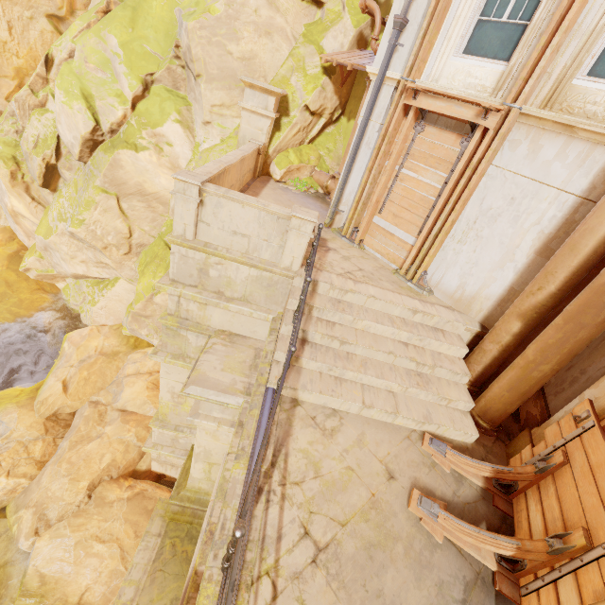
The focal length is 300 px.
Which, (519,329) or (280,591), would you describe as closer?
(280,591)

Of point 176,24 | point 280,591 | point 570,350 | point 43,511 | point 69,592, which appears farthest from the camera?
point 176,24

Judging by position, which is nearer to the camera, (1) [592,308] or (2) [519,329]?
(1) [592,308]

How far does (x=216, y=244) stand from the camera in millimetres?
5793

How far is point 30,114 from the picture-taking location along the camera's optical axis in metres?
11.9

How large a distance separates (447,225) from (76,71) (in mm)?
13551

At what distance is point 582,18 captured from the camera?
4504 millimetres

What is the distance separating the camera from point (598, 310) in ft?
13.1

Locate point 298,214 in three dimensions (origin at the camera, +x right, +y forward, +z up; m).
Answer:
(-0.07, 5.23, 1.53)

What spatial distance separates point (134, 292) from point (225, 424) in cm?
984

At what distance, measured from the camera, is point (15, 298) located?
14.0m

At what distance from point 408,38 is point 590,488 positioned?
7.95m

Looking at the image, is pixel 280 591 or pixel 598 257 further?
pixel 598 257

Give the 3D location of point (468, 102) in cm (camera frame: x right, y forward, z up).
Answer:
(308, 562, 372)

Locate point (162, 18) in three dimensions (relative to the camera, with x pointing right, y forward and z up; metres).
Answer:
(-4.91, 10.58, 9.93)

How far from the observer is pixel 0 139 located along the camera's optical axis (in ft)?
42.2

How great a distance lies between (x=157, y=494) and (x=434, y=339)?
9.60m

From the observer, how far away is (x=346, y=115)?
1124 cm

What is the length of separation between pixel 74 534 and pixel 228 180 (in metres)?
10.1

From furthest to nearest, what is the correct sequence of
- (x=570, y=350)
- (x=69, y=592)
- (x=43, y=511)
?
(x=43, y=511)
(x=69, y=592)
(x=570, y=350)

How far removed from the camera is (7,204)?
1409 centimetres

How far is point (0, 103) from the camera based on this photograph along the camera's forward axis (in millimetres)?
12508

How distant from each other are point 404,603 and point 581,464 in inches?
102
